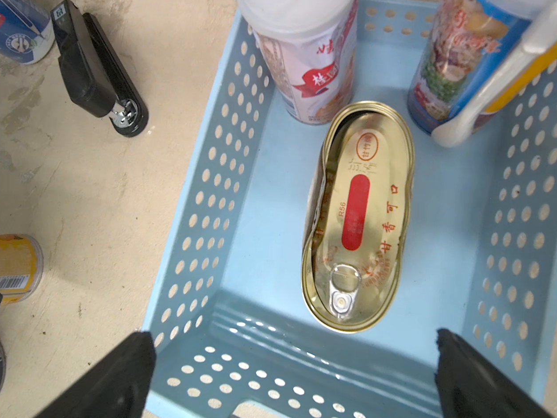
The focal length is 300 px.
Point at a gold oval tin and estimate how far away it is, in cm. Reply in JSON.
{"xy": [364, 173], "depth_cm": 21.6}
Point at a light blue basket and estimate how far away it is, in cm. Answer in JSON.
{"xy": [243, 346], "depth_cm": 24.4}
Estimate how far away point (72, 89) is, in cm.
26.0
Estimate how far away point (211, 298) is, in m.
0.253
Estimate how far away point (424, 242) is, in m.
0.239
